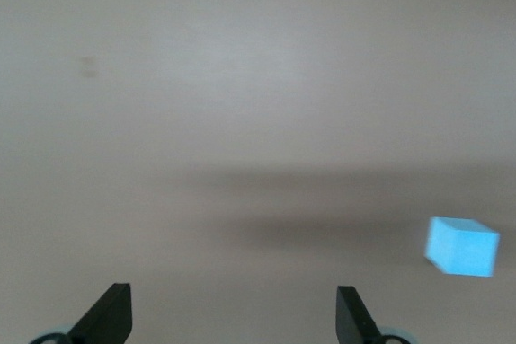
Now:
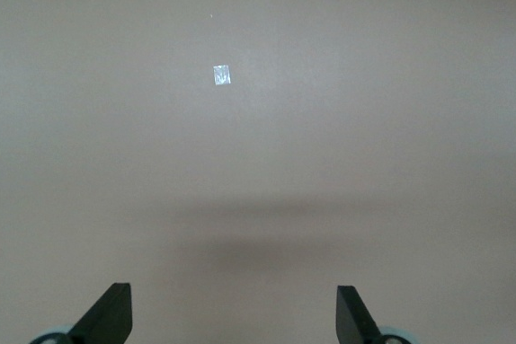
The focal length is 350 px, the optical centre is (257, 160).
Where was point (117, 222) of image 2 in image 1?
out of view
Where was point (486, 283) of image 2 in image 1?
[379, 310]
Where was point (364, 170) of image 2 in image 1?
[247, 183]
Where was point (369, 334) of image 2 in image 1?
on the gripper
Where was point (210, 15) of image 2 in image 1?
[74, 0]
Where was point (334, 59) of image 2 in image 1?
[215, 57]
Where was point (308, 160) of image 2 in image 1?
[185, 169]
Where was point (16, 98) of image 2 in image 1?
out of view
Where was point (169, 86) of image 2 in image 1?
[30, 80]
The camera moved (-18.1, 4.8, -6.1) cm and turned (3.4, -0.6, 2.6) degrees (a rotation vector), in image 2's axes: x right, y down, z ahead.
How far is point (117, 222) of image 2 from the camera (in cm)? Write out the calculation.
Match in image 1: out of view, so can't triangulate
Depth ≈ 58.7 cm
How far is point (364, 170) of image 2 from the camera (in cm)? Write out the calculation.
Match in image 1: (247, 183)
Lens distortion: small
Without the rotation = (247, 183) rotated by (-3.4, 0.6, -2.6) degrees = (252, 204)
Disparity in x = 252 − 364 = -112 px
Pixels from centre = 252 − 257 = -5 px
Depth = (focal length × move right − pixels from centre × move ahead) ÷ disparity = (350 × (-18.1) − (-5) × (-6.1)) ÷ (-112) = (-6335 − 30.5) ÷ (-112) = -6365.5 ÷ (-112) = 56.8 cm
